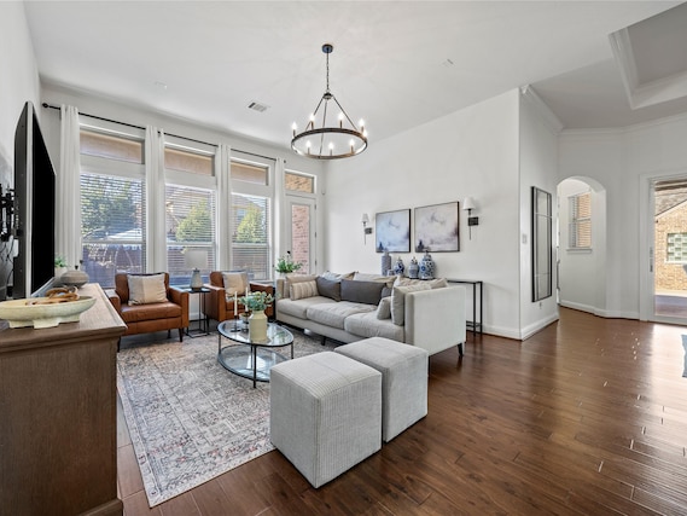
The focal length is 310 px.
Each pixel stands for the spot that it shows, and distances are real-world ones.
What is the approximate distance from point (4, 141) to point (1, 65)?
49 centimetres

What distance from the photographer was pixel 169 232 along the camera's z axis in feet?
16.3

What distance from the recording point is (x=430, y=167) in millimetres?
5262

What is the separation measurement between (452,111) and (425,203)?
1439 millimetres

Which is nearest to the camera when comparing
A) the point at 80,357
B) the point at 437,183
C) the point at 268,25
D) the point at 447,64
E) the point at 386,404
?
the point at 80,357

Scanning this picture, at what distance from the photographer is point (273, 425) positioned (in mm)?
1834

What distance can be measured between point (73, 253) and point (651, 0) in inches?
265

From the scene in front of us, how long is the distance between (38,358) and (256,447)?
1.23 meters

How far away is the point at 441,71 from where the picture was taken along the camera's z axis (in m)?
3.82

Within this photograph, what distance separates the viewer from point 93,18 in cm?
283

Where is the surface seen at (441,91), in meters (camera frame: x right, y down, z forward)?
(1.31, -2.25, 4.28)

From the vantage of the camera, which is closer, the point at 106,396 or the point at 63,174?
the point at 106,396

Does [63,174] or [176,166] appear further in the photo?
[176,166]

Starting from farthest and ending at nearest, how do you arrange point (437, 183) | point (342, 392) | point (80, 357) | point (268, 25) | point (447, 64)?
point (437, 183)
point (447, 64)
point (268, 25)
point (342, 392)
point (80, 357)

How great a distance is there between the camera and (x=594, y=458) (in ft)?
6.00

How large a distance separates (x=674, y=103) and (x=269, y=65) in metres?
5.71

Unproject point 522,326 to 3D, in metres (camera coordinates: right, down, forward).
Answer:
(2.41, 0.93, 4.32)

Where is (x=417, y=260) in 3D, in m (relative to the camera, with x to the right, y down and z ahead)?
(1.26, 0.04, 5.45)

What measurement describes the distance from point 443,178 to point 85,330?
4940 mm

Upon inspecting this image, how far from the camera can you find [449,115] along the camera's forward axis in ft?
16.3

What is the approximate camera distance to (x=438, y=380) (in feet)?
9.63

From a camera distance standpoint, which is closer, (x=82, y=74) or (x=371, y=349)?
(x=371, y=349)

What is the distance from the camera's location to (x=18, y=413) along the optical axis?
1074 mm
